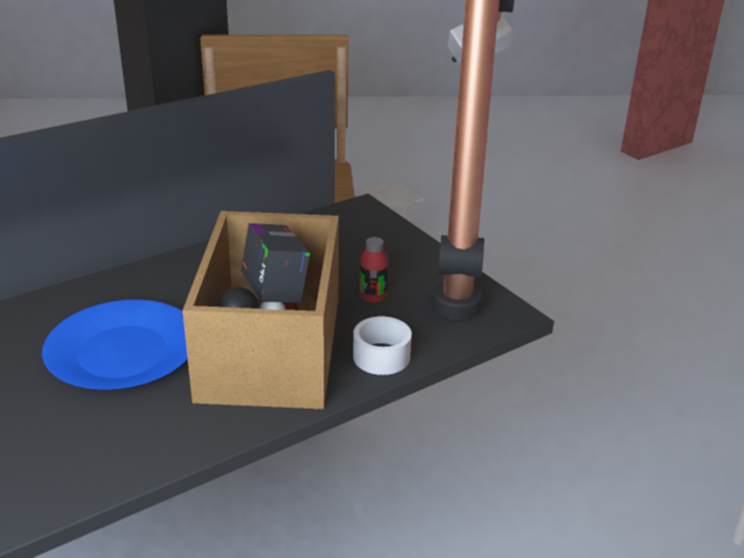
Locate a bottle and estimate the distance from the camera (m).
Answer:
[374,272], 1.604 m

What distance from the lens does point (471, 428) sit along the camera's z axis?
98.20 inches

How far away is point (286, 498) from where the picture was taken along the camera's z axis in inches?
89.03

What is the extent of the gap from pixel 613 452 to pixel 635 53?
2718 mm

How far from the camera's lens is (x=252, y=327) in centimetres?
131.4

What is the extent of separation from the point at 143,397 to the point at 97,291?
1.068ft

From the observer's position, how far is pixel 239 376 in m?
1.36

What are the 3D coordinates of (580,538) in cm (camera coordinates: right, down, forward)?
(49.5, 61.4, 217.5)

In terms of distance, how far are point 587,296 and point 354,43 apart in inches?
77.38

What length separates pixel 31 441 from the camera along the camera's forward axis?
51.75 inches

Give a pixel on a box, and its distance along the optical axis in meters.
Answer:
(274, 263), 1.387 meters

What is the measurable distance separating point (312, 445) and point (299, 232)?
100.8 centimetres

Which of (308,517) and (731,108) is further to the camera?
(731,108)

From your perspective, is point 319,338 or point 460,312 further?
point 460,312

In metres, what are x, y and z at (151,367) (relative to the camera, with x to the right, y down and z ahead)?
(-0.351, 0.141, 1.458)

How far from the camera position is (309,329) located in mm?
1312

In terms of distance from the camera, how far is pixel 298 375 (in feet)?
4.45

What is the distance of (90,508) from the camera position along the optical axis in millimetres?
1209

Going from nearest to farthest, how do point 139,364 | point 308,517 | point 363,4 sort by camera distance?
point 139,364 → point 308,517 → point 363,4
